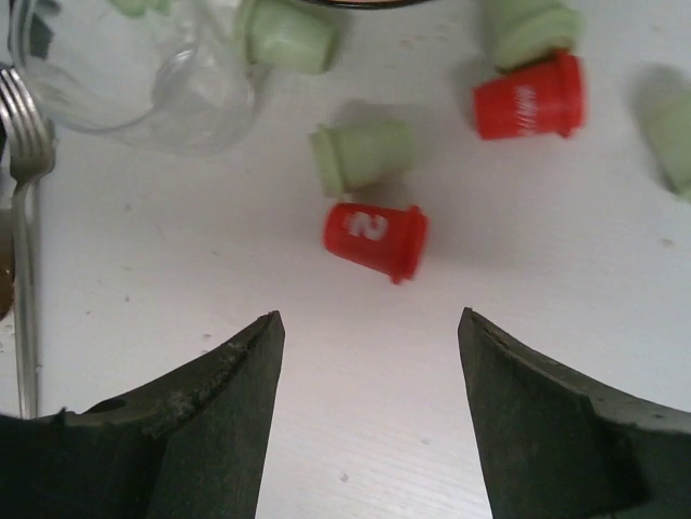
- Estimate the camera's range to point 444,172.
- 20.2 centimetres
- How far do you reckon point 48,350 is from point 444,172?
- 23.9 centimetres
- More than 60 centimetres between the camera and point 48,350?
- No
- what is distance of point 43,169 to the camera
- 23.5 centimetres
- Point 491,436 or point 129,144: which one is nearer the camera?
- Point 491,436
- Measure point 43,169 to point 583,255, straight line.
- 28.7 centimetres
